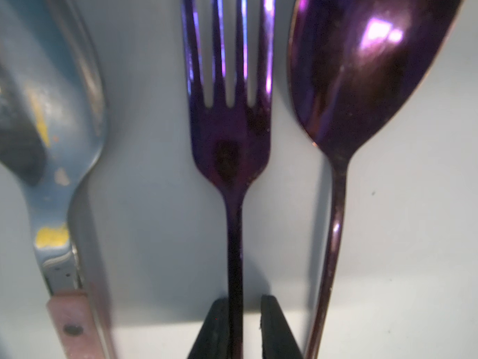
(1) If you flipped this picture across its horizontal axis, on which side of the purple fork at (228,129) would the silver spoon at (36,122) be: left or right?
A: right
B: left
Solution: B
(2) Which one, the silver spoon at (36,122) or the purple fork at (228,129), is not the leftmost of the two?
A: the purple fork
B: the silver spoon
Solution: A
